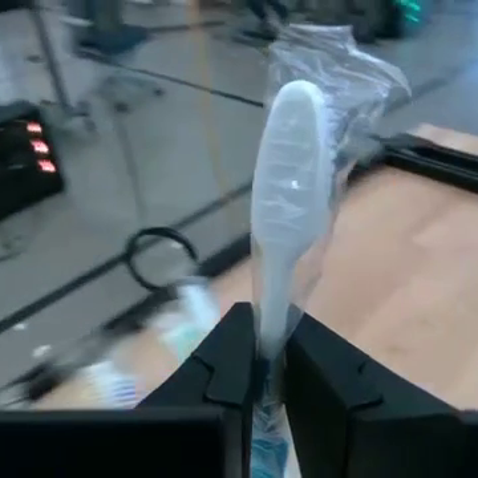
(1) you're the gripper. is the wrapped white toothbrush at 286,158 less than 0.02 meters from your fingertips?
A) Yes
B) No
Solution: B
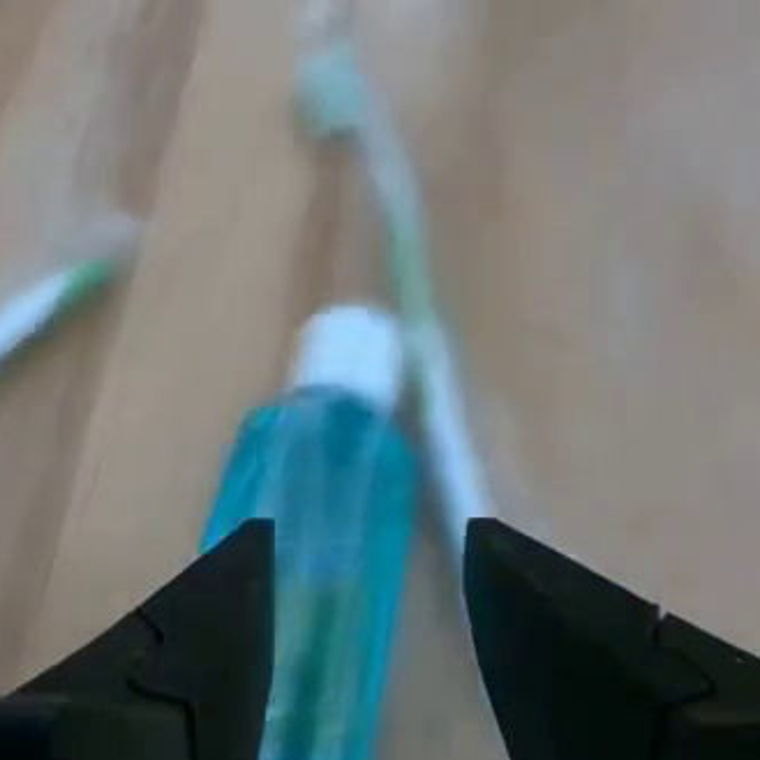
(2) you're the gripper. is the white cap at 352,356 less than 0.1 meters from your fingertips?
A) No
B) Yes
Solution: B
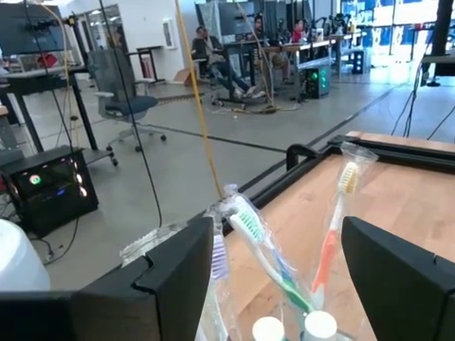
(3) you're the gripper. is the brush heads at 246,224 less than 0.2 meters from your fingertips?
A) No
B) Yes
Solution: B
